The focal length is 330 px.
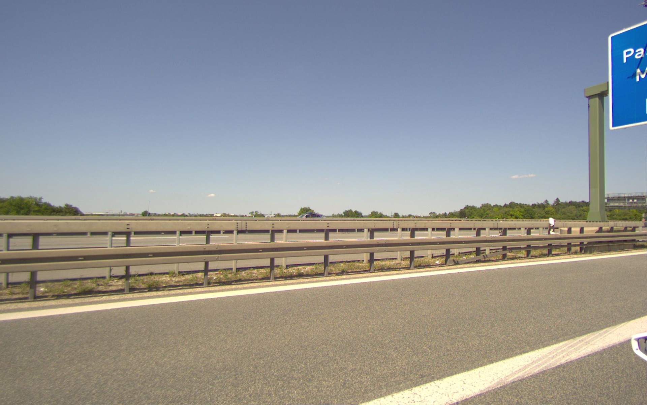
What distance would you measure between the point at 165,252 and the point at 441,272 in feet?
19.0

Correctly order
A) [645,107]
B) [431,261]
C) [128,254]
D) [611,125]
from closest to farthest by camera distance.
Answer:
[128,254], [431,261], [645,107], [611,125]

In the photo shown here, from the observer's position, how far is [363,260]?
10075 mm

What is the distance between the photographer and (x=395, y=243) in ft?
27.6

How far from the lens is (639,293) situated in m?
5.98

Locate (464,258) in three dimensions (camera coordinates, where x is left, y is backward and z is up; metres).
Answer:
(-4.15, -9.97, -1.53)

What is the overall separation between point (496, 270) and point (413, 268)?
6.36 feet

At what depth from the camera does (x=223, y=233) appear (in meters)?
8.26

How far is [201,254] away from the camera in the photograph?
6191 mm

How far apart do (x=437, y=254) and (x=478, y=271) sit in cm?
389

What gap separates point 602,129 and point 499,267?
11.1 metres

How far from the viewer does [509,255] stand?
11070 mm

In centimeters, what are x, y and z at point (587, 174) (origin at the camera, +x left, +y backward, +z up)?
(-1222, -1549, 136)

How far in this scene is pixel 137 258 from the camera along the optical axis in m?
5.72

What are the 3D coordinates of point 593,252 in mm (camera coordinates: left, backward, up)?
(-9569, -11865, -1628)

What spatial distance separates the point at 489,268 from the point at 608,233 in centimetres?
966

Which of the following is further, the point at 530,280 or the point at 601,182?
the point at 601,182

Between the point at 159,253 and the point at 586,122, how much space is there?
18599 mm

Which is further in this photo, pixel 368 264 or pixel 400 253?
pixel 400 253

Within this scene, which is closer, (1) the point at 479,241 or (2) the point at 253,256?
(2) the point at 253,256

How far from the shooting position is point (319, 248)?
7.42 metres

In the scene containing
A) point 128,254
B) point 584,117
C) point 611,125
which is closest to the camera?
point 128,254

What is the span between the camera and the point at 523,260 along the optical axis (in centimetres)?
975
